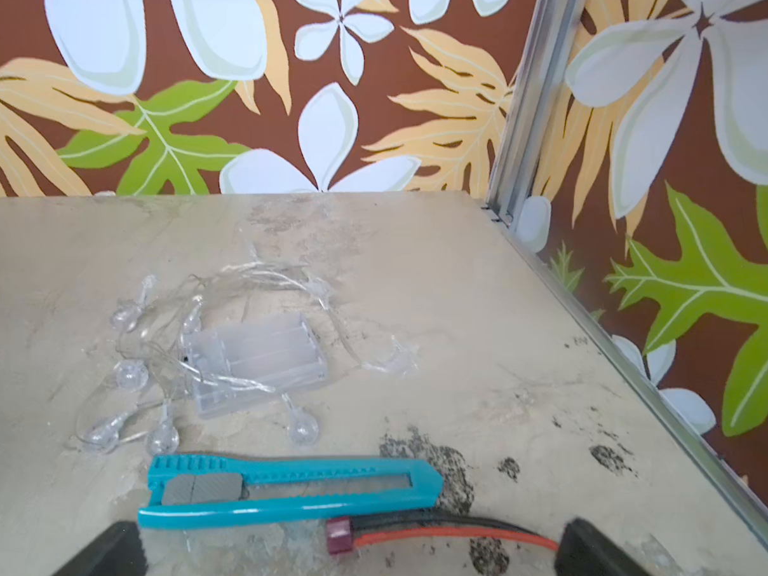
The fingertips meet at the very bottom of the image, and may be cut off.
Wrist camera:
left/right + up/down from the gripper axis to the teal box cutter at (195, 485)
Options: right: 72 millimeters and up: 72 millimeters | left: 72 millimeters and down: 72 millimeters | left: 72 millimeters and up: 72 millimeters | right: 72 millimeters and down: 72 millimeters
left: 72 millimeters and down: 72 millimeters
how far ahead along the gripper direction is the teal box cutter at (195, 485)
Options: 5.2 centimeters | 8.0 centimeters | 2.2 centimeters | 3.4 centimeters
8.0 centimeters
